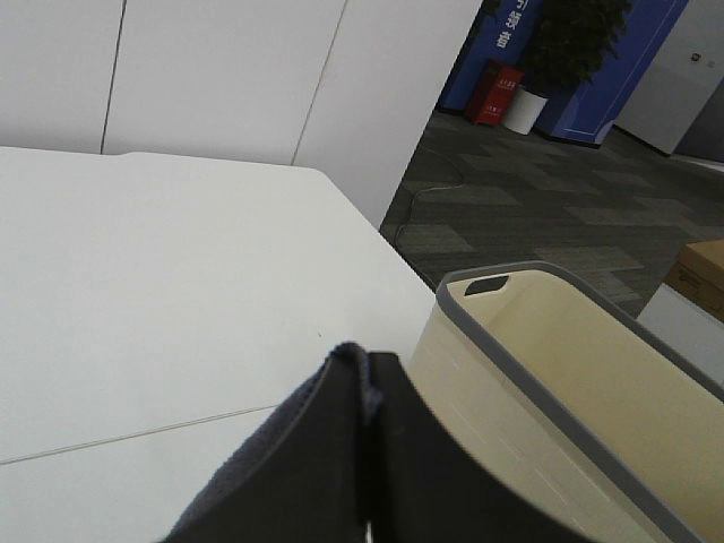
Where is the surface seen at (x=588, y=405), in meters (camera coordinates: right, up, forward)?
(0.276, -0.192, 0.678)

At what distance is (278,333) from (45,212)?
1.201 ft

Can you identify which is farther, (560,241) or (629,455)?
(560,241)

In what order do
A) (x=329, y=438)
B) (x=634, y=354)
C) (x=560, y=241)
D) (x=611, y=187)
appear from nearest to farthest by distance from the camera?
(x=329, y=438)
(x=634, y=354)
(x=560, y=241)
(x=611, y=187)

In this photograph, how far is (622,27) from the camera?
479.1cm

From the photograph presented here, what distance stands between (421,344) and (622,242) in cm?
351.4

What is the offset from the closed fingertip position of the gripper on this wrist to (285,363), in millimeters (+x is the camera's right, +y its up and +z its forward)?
(-92, -114, 573)

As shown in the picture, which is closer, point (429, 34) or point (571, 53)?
point (429, 34)

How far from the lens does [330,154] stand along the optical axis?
1301mm

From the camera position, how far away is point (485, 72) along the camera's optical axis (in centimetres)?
489.8

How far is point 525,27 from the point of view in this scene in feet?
16.033

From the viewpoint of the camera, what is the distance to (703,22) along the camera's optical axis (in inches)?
239.40

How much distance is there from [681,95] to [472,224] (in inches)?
182.85

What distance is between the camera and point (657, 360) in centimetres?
62.3

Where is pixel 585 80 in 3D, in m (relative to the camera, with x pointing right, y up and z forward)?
(2.032, 1.494, 5.075)

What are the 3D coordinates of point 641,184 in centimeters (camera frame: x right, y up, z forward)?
(258.3, 56.4, 515.9)

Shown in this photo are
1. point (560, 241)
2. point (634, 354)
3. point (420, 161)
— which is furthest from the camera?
point (420, 161)

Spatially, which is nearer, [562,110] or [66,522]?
[66,522]

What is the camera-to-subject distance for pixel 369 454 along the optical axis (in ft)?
0.333

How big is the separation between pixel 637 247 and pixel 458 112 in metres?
2.050

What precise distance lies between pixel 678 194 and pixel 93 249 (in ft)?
18.728

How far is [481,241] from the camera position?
298.7 centimetres

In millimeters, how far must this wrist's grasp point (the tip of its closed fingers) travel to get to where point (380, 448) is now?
35

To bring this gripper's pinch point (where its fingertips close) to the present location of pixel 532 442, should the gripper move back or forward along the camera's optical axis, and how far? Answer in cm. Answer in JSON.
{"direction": "forward", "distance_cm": 36.3}

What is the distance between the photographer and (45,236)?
0.734m

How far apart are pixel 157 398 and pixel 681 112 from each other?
7148 millimetres

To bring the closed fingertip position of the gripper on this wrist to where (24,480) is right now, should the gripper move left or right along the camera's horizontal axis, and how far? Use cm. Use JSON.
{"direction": "left", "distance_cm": 28.0}
